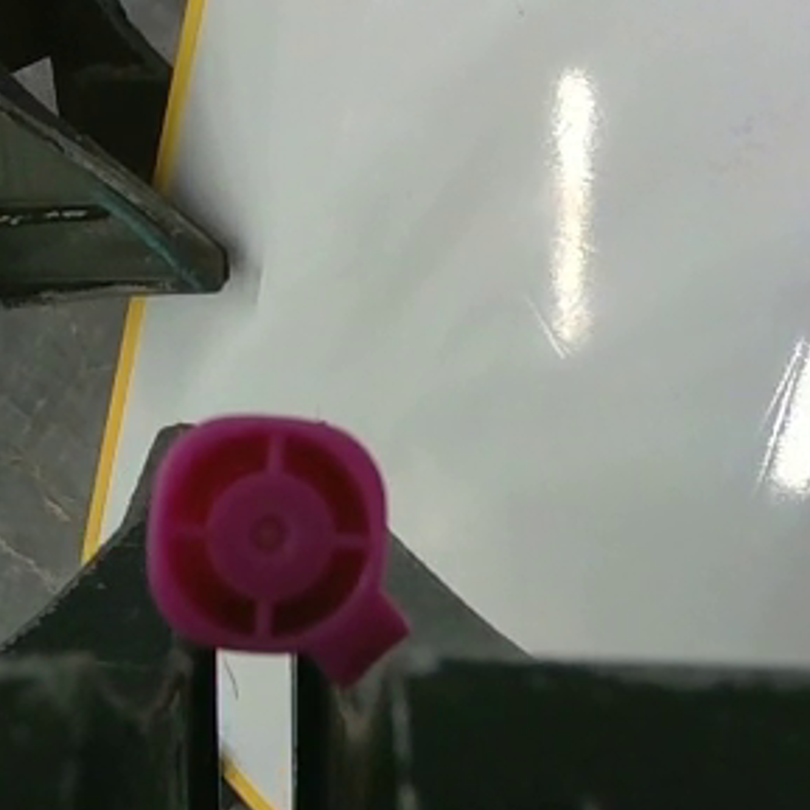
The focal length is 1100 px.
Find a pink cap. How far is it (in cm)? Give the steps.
Position in the image: (270, 536)
Edge pixels: (149, 550), (385, 550)
Size in the image = 385 − 149 = 236 px
Real size ≈ 1.5 cm
Depth = focal length × real size / size in the image = 1100 × 1.5 / 236 = 7.0 cm
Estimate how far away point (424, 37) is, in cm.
24.4
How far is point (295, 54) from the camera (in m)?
0.272
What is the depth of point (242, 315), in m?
0.302
